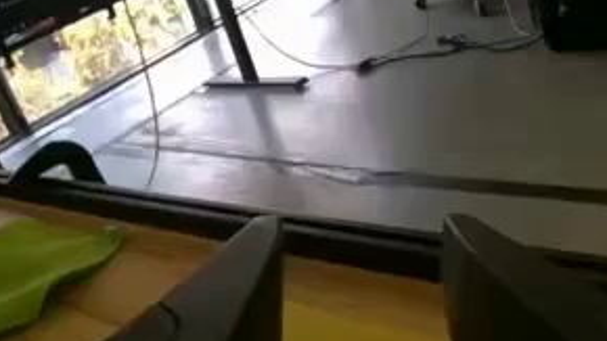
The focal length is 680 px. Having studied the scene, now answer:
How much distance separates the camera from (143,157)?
3.100m

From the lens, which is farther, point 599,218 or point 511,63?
point 511,63

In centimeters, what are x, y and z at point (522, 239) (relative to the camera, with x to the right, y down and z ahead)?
(58.1, 18.1, 181.3)

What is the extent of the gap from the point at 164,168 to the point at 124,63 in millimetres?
1533

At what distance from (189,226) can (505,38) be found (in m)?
2.870

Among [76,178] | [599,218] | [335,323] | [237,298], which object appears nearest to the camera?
[237,298]

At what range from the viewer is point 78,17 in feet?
8.167

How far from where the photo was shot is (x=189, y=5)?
4.489m

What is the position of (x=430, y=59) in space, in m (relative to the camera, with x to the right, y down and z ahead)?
(0.594, -0.523, 3.155)

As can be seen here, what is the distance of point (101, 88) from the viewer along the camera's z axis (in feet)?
13.516

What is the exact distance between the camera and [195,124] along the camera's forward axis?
3294mm

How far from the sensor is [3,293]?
509 mm

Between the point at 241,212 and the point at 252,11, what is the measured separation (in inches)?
182.53

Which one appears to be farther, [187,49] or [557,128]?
[187,49]

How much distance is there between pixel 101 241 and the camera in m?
0.533

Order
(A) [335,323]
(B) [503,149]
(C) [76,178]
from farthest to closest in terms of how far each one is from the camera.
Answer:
(B) [503,149] → (C) [76,178] → (A) [335,323]

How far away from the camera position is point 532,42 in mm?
2979

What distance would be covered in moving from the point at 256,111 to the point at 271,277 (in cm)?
313.6

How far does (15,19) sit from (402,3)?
245.2 centimetres

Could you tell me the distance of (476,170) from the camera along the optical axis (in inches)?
85.90

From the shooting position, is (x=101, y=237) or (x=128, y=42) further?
(x=128, y=42)

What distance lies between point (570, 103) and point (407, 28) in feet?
4.667

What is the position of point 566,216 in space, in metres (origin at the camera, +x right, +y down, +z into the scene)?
(0.712, 0.123, 1.845)
